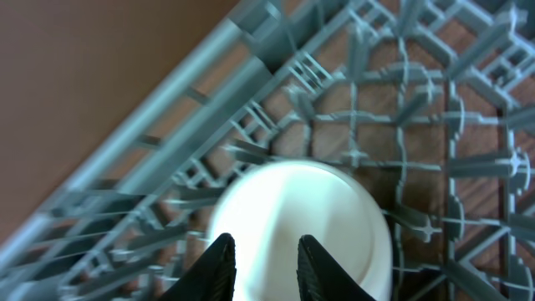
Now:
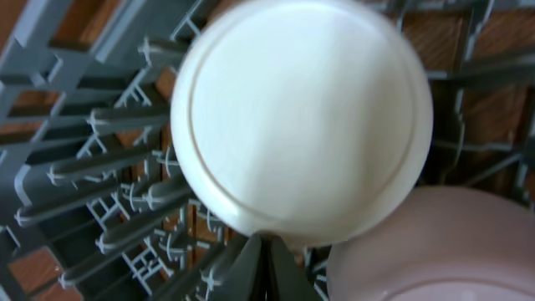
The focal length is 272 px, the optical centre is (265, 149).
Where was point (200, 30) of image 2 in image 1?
[202, 166]
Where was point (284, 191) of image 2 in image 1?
out of view
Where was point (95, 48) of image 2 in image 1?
[121, 185]
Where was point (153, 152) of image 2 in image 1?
[151, 265]
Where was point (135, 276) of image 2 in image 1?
out of view
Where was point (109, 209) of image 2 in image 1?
out of view
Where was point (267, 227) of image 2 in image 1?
out of view
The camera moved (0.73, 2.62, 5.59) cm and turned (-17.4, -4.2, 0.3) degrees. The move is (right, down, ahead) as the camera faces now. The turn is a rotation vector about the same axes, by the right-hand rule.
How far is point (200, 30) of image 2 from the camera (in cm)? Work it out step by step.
Match in image 1: (202, 166)
Lens distortion: small
Corrected for the turn = (202, 166) rotated by (17.4, 4.2, -0.3) degrees = (221, 83)
Parallax in y = 83 − 30 = 53 px
Pixels from centre = 83 − 149 = -66 px
Depth = (focal length × move down − pixels from centre × move ahead) ÷ parallax = (272 × 2.62 − (-66) × 5.59) ÷ 53 = (712.64 − (-368.94)) ÷ 53 = 1081.58 ÷ 53 = 20.4 cm
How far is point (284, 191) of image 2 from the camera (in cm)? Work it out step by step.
Match in image 1: out of view, so can't triangulate
Estimated depth ≈ 10.2 cm
